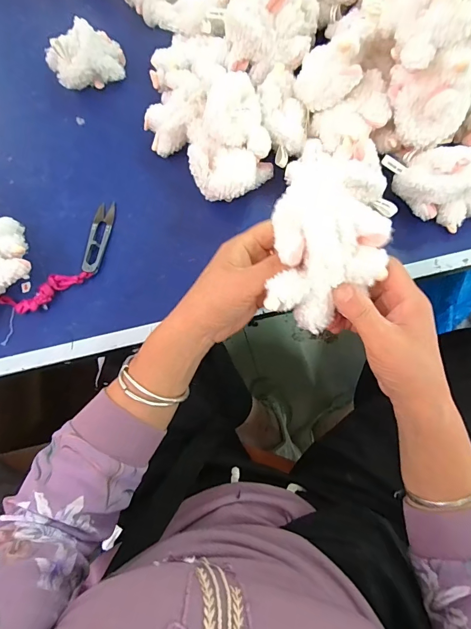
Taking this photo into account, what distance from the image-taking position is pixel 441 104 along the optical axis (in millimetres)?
387

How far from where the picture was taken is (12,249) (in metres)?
0.41

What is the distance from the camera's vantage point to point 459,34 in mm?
362

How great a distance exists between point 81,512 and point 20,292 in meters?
0.26

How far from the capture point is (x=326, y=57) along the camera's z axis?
0.42m

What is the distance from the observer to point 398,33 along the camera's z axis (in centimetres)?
38.8

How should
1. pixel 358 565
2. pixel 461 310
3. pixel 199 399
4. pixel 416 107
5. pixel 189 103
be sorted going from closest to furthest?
pixel 358 565
pixel 416 107
pixel 189 103
pixel 199 399
pixel 461 310

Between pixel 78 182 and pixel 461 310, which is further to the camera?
pixel 461 310

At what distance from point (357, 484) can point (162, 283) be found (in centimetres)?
35.1

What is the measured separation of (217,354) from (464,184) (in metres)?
0.44

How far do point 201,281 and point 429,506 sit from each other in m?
0.27

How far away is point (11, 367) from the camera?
39.7 centimetres

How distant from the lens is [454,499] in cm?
29.9

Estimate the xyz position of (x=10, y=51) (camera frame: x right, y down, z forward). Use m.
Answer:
(-0.358, -0.419, 0.585)

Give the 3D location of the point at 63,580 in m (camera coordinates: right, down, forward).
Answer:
(-0.133, 0.205, 0.283)

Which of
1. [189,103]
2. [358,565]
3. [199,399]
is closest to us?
[358,565]

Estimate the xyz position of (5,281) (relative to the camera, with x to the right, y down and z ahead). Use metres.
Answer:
(-0.249, -0.036, 0.397)

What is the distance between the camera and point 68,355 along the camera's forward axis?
40.5 centimetres

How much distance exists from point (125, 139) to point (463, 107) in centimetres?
41.2

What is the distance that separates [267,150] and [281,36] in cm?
17.2

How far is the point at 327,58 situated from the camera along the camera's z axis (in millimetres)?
418

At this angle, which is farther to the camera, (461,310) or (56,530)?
(461,310)

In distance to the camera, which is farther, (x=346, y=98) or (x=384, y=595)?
(x=346, y=98)
